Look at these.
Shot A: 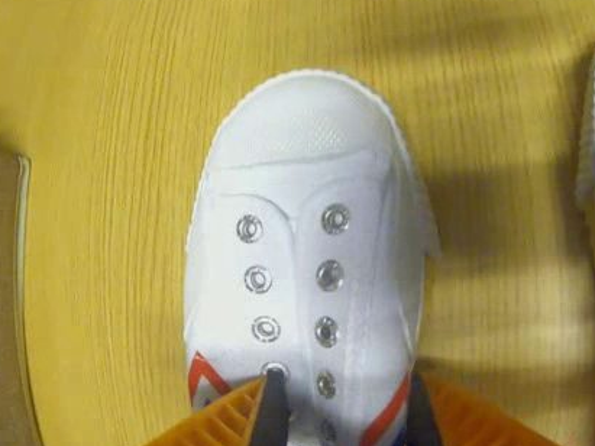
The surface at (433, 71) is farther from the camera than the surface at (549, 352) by 31 millimeters.
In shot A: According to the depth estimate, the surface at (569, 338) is 139 millimeters from the camera.
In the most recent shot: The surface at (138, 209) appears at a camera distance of 234 millimeters.
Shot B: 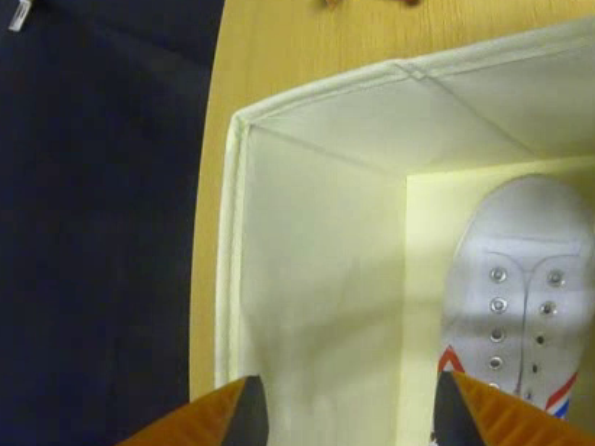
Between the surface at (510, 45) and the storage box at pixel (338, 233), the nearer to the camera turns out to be the surface at (510, 45).
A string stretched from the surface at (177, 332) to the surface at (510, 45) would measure 886 millimeters.
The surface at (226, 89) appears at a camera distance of 526 millimeters.
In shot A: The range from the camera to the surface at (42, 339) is 261 millimeters.
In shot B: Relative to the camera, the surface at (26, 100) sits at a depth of 756 millimeters.
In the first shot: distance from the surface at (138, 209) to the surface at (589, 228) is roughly 203 millimeters
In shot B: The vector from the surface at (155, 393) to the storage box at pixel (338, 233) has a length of 762 millimeters.
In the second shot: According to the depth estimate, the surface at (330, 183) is 264 millimeters from the camera.
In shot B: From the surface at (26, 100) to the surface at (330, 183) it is 757 millimeters.
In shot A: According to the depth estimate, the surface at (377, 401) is 125 millimeters from the camera.
